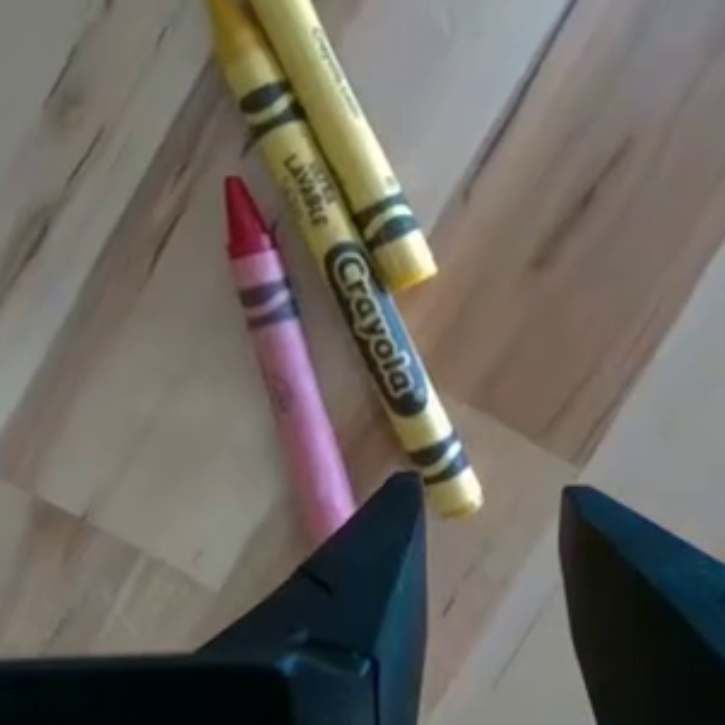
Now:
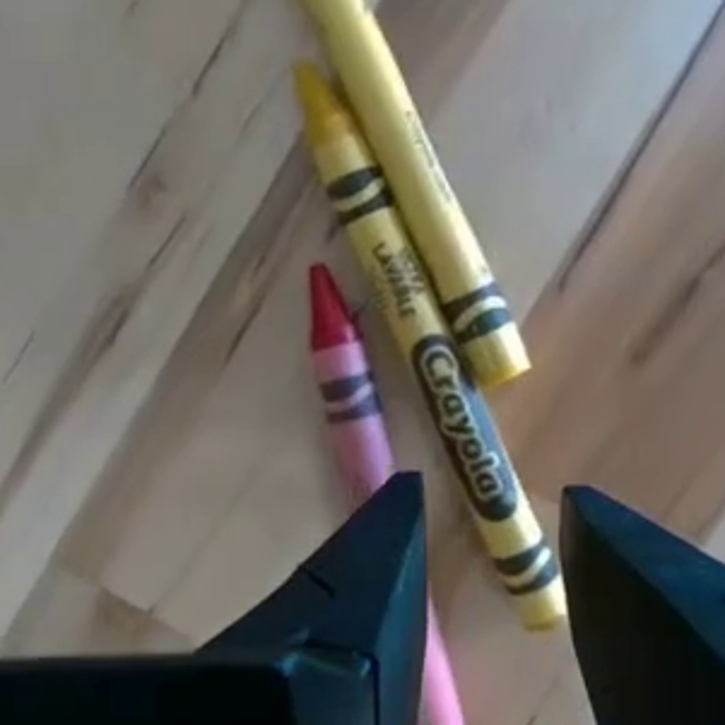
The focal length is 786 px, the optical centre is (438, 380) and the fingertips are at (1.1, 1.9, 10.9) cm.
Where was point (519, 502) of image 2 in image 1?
[429, 398]
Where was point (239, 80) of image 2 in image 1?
out of view
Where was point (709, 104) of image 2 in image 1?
[602, 19]
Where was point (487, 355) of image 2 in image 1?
[396, 260]
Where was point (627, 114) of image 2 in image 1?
[527, 28]
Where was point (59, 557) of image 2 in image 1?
out of view
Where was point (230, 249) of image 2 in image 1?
[149, 162]
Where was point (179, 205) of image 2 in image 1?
[96, 122]
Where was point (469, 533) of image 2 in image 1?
[385, 429]
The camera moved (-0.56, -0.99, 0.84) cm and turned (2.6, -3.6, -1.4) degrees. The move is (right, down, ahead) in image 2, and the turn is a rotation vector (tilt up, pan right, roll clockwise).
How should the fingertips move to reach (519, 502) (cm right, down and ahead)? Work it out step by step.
Same point in image 1: (429, 398)
Lens distortion: small
Corrected for the turn = (429, 398) rotated by (-2.6, 3.6, 1.4) degrees = (478, 434)
Disparity in y = 434 - 502 = -68 px
Pixels from centre = 434 - 380 = 54 px
Depth = (focal length × move down - pixels from centre × move ahead) / disparity = (786 × (-0.99) - 54 × 0.84) / (-68) = (-778.14 - 45.36) / (-68) = -823.5 / (-68) = 12.1 cm
Right of the camera = (x - centre x) × depth / focal length = (519 - 438) × 12.1 / 786 = 1.2 cm
Down from the camera = (y - centre y) × depth / focal length = (502 - 380) × 12.1 / 786 = 1.9 cm
From the fingertips = (right, down, depth) - fingertips = (1.2, 1.9, 12.1) - (1.1, 1.9, 10.9) = (0.1, 0.0, 1.2) cm
Would closing now pinch that exact spot? maybe
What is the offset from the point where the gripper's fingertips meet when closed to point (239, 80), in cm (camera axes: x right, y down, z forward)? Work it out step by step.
Same point in image 1: out of view, so can't triangulate
Depth by eye ≈ 11.9 cm
Right of the camera = (x - centre x) × depth / focal length = (239 - 438) × 11.9 / 786 = -3.0 cm
Down from the camera = (y - centre y) × depth / focal length = (80 - 380) × 11.9 / 786 = -4.5 cm
From the fingertips = (right, down, depth) - fingertips = (-3.0, -4.5, 11.9) - (1.1, 1.9, 10.9) = (-4.1, -6.4, 1.0) cm
Would closing now pinch that exact spot? no
